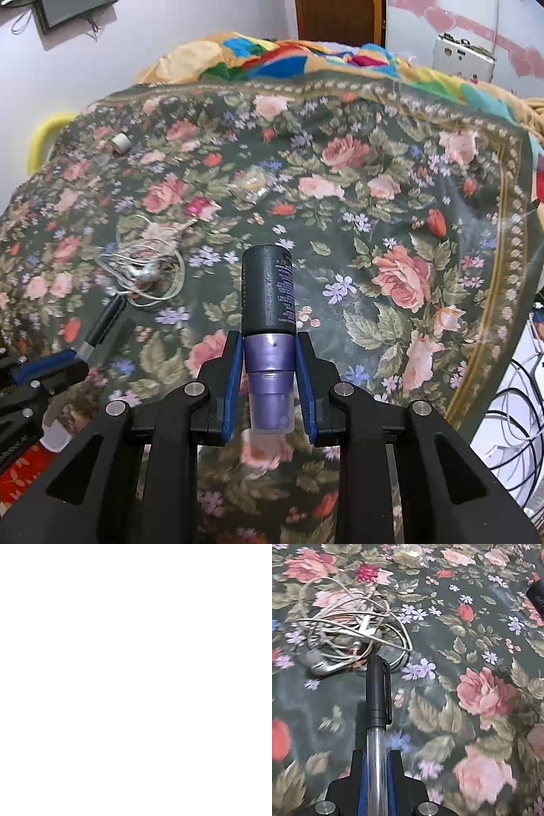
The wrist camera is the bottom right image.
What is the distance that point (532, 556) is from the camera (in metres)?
0.345

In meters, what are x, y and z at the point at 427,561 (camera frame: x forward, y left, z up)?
(0.266, -0.024, 0.133)

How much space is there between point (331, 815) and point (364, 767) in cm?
4.0

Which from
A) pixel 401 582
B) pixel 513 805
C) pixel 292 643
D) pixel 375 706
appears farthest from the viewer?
pixel 401 582

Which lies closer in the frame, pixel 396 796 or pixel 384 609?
pixel 396 796

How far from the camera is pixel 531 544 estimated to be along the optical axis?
1.144 ft

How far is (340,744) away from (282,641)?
96 millimetres

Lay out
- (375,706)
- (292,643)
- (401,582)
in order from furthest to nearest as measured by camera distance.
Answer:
(401,582) > (292,643) > (375,706)

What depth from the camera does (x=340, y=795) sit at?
0.280 ft

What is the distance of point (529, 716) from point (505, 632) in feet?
0.296

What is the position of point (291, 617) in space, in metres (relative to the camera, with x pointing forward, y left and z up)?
(0.197, 0.098, 0.055)

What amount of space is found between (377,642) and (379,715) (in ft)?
0.269

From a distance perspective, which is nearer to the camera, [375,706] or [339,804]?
[339,804]

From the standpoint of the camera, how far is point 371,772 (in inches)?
4.47

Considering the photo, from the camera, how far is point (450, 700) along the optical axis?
191mm

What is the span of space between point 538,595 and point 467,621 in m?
0.088

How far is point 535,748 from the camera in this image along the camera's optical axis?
0.615 ft

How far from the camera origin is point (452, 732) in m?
0.178

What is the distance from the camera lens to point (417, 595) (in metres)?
0.242

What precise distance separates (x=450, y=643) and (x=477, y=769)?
10.8 cm

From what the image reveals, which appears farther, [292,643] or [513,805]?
[292,643]

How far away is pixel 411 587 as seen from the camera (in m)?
0.246

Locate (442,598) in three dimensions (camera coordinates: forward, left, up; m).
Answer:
(0.248, -0.035, 0.081)
